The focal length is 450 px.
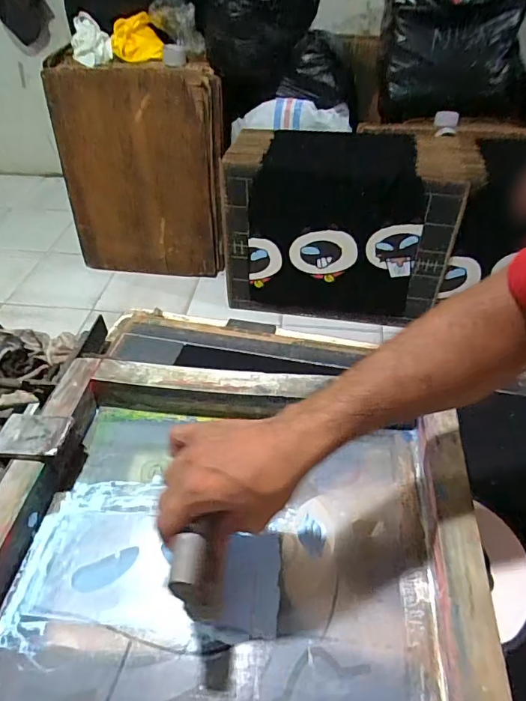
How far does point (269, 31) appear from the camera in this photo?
163.6 centimetres

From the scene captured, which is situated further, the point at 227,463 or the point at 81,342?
the point at 81,342

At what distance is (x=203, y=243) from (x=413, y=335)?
5.898 ft

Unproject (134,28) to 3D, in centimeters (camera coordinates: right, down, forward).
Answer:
(-47.4, -119.1, 166.6)

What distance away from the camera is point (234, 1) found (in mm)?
1468

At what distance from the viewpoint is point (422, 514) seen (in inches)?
18.05

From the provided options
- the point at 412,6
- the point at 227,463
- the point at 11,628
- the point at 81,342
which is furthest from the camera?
the point at 412,6

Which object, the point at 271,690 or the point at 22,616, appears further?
the point at 22,616

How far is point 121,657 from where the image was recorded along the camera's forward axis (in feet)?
1.268

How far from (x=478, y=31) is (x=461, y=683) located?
1.996 meters

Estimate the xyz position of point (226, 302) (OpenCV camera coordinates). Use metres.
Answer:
(-0.151, -0.198, 1.881)

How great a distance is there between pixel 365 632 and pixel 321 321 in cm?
150.4

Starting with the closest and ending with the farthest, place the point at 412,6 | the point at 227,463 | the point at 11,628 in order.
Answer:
1. the point at 227,463
2. the point at 11,628
3. the point at 412,6

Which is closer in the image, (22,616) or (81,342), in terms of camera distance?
(22,616)

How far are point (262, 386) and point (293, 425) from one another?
0.194 meters

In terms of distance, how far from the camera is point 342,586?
0.418m

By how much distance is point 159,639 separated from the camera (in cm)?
39.4

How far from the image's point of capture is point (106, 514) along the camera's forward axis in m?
0.479

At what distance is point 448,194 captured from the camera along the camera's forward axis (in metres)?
1.400

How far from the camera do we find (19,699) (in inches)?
14.59

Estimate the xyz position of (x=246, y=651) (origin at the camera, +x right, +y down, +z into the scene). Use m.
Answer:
(-0.014, 0.255, 0.382)

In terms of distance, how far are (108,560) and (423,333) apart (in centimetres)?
36.8

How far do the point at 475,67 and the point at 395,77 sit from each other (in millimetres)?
334
